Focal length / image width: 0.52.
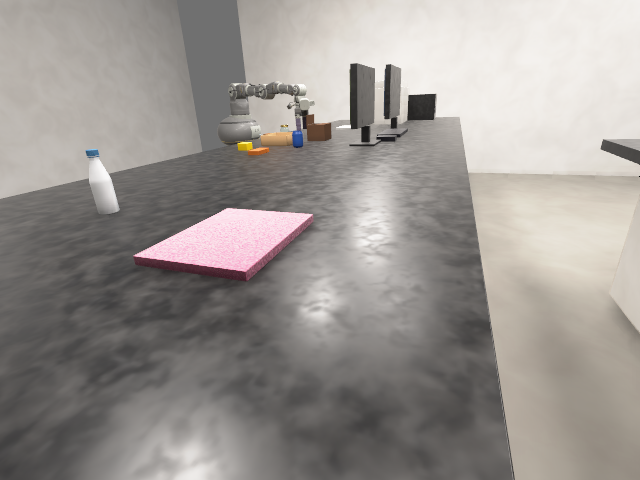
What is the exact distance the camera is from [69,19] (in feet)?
15.724

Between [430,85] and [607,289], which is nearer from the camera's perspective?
[607,289]

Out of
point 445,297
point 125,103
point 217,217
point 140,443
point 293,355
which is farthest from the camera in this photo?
point 125,103

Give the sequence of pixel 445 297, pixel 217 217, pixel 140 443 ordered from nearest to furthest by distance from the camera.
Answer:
pixel 140 443
pixel 445 297
pixel 217 217

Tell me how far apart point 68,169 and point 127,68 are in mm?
2015

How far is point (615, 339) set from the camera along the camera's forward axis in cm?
157.9

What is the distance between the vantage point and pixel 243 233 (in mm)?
657

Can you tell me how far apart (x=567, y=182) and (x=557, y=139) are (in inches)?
25.97

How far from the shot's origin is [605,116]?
423.2 cm

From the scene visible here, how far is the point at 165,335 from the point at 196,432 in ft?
0.501

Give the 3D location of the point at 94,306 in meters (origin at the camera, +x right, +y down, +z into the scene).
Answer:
(-0.308, 0.091, 0.471)

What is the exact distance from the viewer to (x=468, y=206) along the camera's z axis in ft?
2.651

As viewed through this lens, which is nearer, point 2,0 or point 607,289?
point 607,289

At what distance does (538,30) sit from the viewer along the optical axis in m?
4.149

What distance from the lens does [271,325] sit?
413mm

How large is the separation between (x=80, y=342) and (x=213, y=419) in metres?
0.217

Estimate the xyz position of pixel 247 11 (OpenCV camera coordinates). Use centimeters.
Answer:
(-109.8, -346.0, 521.8)

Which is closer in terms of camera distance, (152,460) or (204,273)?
(152,460)

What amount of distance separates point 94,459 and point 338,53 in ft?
18.236

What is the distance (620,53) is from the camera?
397.7cm

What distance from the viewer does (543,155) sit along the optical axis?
460.3 centimetres

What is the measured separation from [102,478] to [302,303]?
26.0 centimetres

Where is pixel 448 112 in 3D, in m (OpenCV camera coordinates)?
(1.789, -1.775, 4.799)
